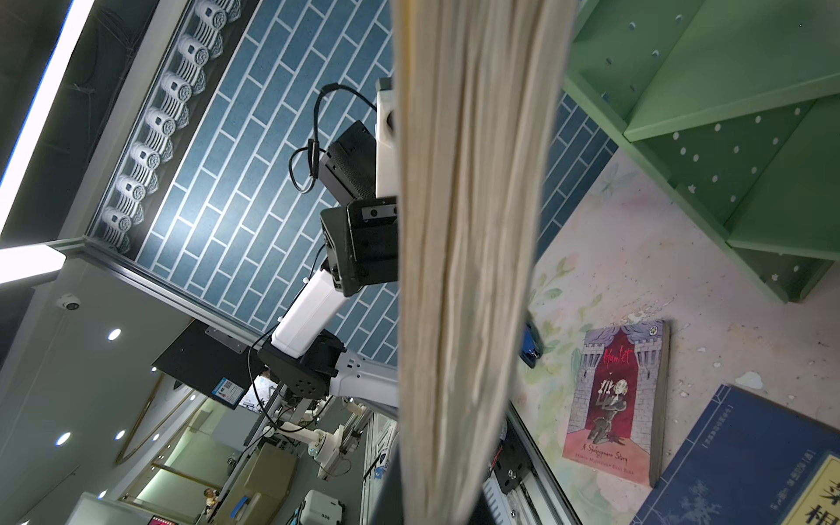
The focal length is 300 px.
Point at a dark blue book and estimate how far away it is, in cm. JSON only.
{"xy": [754, 469], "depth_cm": 27.1}
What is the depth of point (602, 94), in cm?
24.6
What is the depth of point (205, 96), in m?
0.639
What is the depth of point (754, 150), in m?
0.279
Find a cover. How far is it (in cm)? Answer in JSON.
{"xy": [610, 436], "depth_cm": 39.2}
